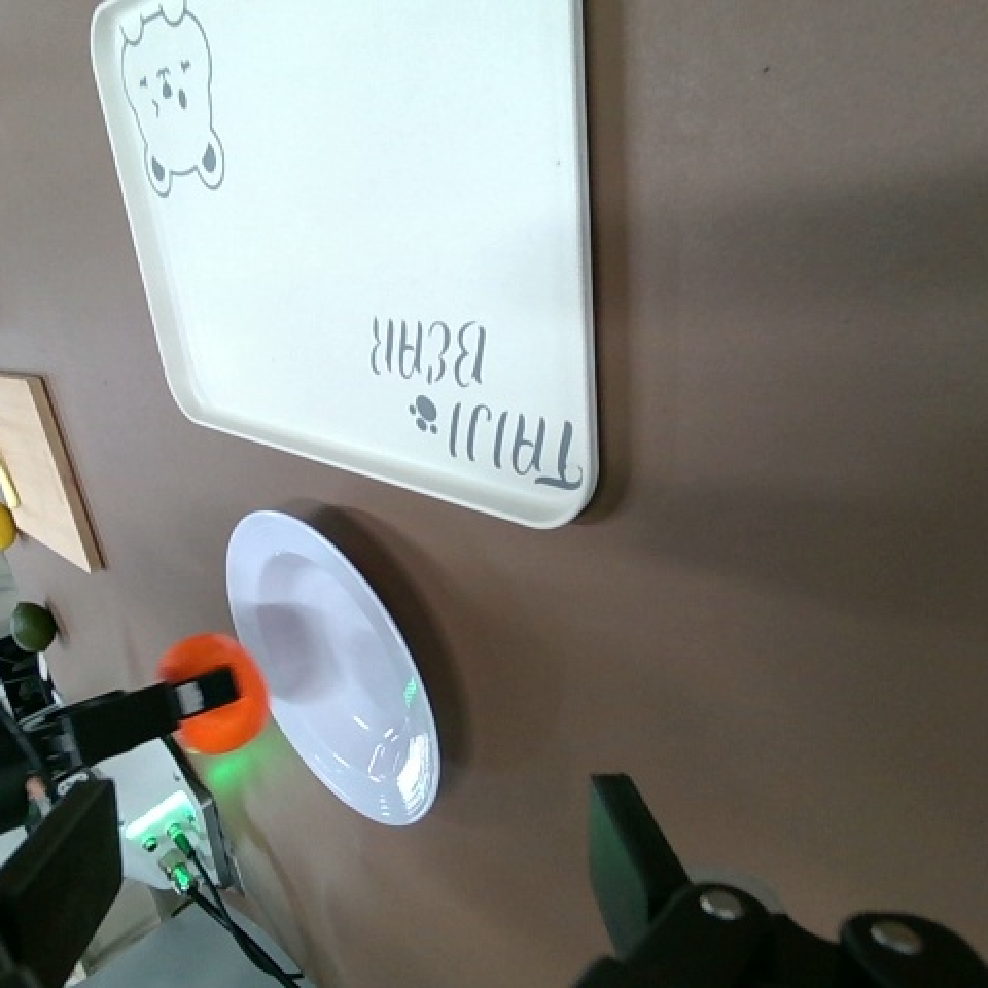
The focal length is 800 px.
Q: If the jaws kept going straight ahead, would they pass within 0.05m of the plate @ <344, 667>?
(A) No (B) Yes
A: (A) No
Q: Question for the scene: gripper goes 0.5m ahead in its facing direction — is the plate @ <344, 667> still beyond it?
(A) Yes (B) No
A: (B) No
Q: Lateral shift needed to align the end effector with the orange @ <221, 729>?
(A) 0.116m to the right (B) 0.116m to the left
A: (B) 0.116m to the left
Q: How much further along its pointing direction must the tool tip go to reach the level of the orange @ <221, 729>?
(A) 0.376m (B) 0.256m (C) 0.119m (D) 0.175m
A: (A) 0.376m
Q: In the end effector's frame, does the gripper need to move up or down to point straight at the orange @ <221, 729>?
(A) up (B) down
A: (B) down
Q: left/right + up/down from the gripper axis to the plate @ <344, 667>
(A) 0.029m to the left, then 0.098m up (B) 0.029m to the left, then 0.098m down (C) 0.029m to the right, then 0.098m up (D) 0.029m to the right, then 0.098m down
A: (B) 0.029m to the left, then 0.098m down
